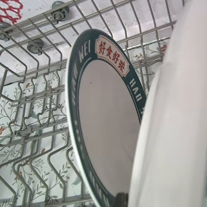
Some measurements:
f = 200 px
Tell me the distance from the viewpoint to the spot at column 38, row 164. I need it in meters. The spot at column 38, row 164 sits about 0.348 m away.
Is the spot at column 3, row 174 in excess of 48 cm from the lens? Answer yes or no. no
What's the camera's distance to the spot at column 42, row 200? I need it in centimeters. The camera is 31.6 cm from the spot at column 42, row 200.
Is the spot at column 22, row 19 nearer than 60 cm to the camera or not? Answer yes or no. yes
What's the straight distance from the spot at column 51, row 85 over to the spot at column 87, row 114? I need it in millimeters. Estimated: 277 mm.
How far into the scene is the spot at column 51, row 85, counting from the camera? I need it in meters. The depth is 0.415 m.
